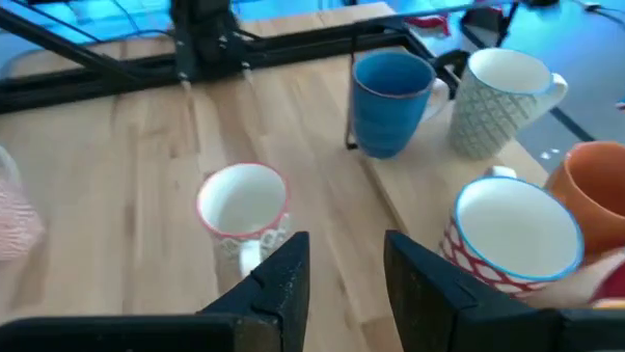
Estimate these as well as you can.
Split the photo with one vertical cut so the red-rimmed white mug near (244, 192) and the blue mug near (391, 74) land in different parts: is the blue mug near (391, 74) in the left or right part?
Answer:
right
Two claims: the patterned white mug near (510, 89) is to the left of the blue mug near (391, 74), or the patterned white mug near (510, 89) is to the right of the blue mug near (391, 74), from the camera's view. Which direction appears in the true claim: right or left?
Answer:
right
Taking the top-left corner as the origin, which would have the maximum y pixel coordinate, the patterned white mug near (510, 89) or the red-rimmed white mug near (244, 192)?
Answer:
the red-rimmed white mug
Relative to the orange-patterned mug near (595, 182), is a leftward gripper move in the camera view a move toward or away from it?
Answer:
away from
If you slide a card upward over the picture from the bottom, which of the orange-patterned mug near (595, 182) or the blue mug near (391, 74) disappears later?
Answer:
the blue mug
